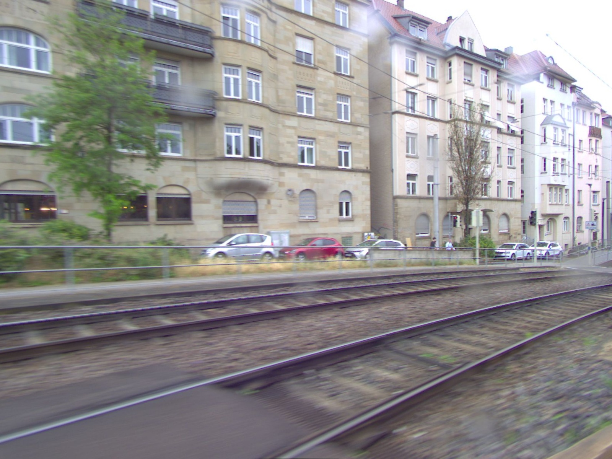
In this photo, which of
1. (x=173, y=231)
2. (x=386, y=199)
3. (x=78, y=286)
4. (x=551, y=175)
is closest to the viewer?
(x=78, y=286)

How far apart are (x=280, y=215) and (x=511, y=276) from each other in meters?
13.8

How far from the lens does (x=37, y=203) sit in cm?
1792

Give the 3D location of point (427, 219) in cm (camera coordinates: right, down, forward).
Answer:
(1069, -83, 3342)

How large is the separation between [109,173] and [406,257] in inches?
561

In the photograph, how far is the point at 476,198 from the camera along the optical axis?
35495 millimetres

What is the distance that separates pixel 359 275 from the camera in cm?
1276

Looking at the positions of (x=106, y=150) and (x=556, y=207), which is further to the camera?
(x=556, y=207)

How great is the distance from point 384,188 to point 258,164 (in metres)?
13.1

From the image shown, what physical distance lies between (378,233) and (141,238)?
19605 millimetres

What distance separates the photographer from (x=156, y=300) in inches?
310

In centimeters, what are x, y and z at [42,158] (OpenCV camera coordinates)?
(-1257, -326, 1778)

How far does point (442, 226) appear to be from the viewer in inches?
1363

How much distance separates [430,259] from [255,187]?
439 inches

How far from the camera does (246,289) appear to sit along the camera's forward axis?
942 centimetres

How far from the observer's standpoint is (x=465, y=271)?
16.5 metres

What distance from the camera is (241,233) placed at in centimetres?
2360

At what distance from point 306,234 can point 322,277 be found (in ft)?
46.5

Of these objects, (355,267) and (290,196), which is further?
(290,196)

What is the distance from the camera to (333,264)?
1575 centimetres

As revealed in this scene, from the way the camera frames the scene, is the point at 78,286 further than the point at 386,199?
No

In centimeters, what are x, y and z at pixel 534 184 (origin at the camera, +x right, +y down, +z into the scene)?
(2599, -493, 4338)

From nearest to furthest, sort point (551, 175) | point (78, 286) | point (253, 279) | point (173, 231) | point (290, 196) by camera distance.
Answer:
point (78, 286)
point (253, 279)
point (173, 231)
point (290, 196)
point (551, 175)
